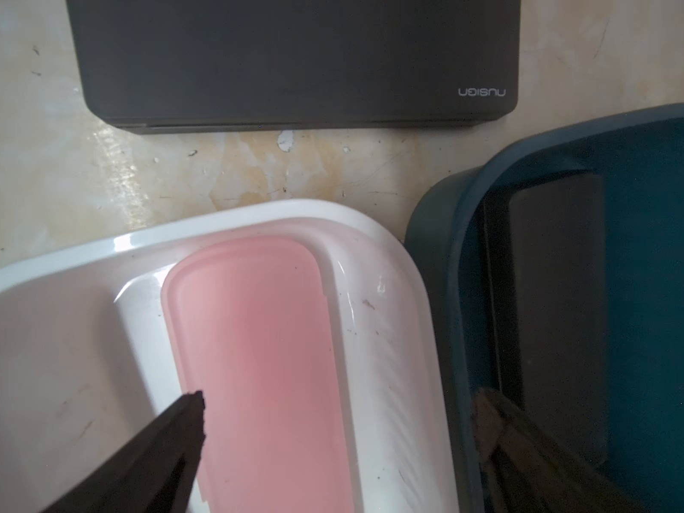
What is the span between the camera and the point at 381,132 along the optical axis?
0.525 feet

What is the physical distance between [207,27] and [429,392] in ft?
0.52

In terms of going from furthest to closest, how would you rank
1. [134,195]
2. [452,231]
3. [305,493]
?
1. [305,493]
2. [134,195]
3. [452,231]

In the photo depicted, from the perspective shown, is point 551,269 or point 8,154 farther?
point 551,269

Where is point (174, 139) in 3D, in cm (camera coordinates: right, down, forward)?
(-8.1, -5.3, 13.5)

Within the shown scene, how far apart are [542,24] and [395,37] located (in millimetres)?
114

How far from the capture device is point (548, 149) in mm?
115

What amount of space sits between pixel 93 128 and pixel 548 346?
0.864 feet

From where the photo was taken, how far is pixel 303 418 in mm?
154

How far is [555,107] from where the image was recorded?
186 millimetres

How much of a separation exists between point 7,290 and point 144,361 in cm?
7.8

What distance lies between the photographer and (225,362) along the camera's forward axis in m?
0.14

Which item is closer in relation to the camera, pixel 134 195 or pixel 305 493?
pixel 134 195

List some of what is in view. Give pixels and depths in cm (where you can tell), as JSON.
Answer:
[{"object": "black case", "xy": [557, 289], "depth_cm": 17.1}, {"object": "blue tub", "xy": [433, 213]}]

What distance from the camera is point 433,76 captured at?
0.450ft

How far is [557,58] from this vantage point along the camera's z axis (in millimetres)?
181

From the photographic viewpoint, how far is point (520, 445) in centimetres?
7.5

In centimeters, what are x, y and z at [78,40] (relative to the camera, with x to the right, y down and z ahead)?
(-9.4, -7.1, 9.8)
